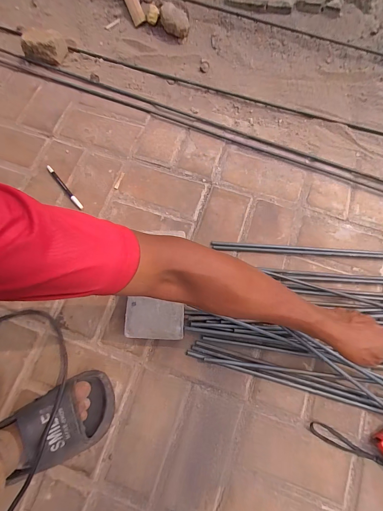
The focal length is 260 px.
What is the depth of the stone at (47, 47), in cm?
71.7
